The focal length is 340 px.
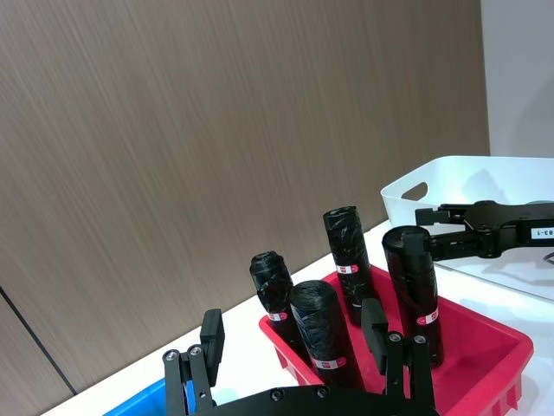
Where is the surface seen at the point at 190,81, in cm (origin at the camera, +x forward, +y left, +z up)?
(50.9, 13.1, 18.1)

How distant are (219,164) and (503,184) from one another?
1.574 ft

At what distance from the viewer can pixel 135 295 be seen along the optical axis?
1.698 ft

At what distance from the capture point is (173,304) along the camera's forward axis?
0.55 m

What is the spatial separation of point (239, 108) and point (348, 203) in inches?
11.12

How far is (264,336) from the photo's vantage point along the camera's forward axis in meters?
0.51

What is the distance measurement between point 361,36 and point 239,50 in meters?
0.24

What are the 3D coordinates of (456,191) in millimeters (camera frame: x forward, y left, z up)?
(657, -345, 21)

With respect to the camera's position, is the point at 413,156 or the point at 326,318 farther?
the point at 413,156

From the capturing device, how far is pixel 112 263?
0.50 m

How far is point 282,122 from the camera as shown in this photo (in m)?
0.58

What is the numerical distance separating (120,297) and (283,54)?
1.516 feet

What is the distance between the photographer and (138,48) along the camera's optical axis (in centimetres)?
47.1

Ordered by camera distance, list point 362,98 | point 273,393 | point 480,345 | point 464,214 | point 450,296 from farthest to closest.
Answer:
point 362,98
point 450,296
point 480,345
point 464,214
point 273,393

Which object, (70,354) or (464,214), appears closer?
(464,214)

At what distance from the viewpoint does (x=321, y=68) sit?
0.60 m

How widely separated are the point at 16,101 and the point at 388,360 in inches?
19.73

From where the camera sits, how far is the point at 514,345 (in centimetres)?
30.9

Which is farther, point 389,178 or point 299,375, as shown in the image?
point 389,178

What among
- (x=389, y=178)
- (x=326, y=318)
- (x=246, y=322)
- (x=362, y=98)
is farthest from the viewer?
(x=389, y=178)

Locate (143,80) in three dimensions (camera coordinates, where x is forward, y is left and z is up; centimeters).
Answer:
(48.1, 19.2, 17.4)

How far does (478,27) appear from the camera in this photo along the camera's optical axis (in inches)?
29.53

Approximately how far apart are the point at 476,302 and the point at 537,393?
0.13m
